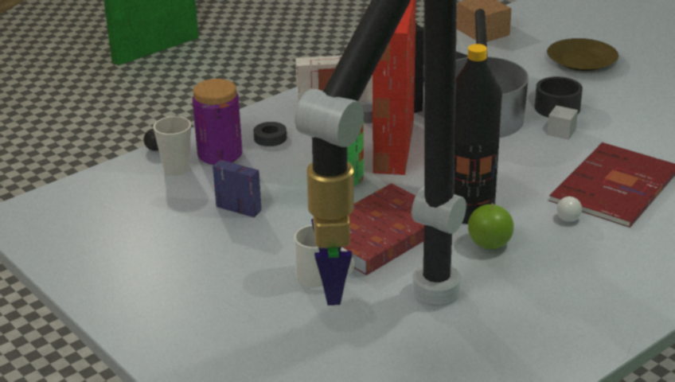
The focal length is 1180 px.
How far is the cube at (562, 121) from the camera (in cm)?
227.9
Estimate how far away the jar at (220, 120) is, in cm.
215.5
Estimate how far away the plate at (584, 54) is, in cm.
251.2
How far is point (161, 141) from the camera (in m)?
2.13
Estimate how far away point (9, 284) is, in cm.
327.0
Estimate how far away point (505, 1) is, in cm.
485.2
